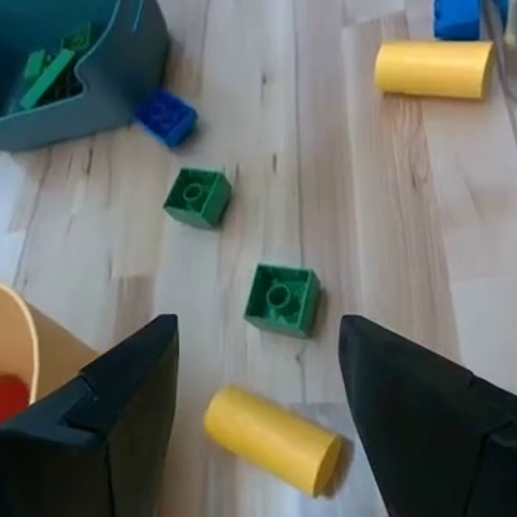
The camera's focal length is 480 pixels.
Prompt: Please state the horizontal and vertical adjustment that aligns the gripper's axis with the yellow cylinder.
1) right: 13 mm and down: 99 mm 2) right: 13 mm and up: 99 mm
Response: 1) right: 13 mm and down: 99 mm

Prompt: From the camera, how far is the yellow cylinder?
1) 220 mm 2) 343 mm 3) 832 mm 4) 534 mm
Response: 1) 220 mm

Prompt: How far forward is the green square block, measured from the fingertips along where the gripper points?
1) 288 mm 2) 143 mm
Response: 2) 143 mm

